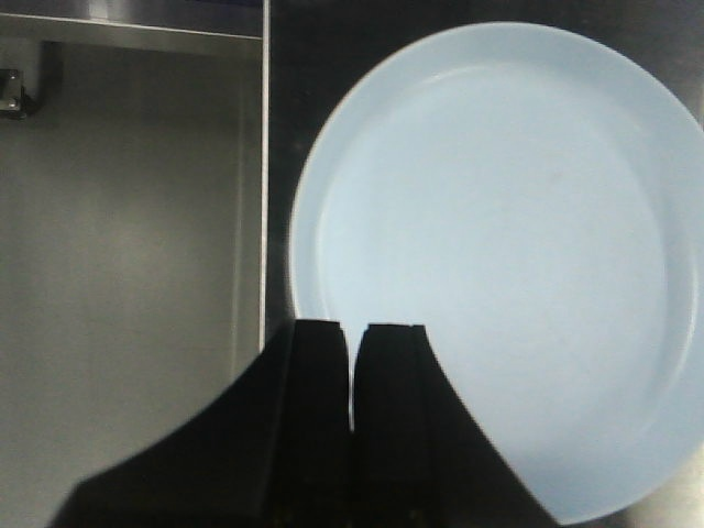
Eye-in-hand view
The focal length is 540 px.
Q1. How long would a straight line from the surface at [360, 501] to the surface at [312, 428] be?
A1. Roughly 1.5 centimeters in a straight line.

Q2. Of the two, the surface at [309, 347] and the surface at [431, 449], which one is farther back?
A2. I think the surface at [309, 347].

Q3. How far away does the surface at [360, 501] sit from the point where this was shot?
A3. Estimated at 7.0 centimeters.

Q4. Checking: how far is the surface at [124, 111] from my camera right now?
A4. The depth is 102.5 centimeters.

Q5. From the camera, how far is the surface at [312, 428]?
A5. Depth: 8.3 centimeters.

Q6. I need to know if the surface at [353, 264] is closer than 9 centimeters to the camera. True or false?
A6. False

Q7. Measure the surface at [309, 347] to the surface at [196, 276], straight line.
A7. Roughly 93.4 centimeters in a straight line.

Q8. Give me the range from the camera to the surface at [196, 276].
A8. It's about 99.8 centimeters away.

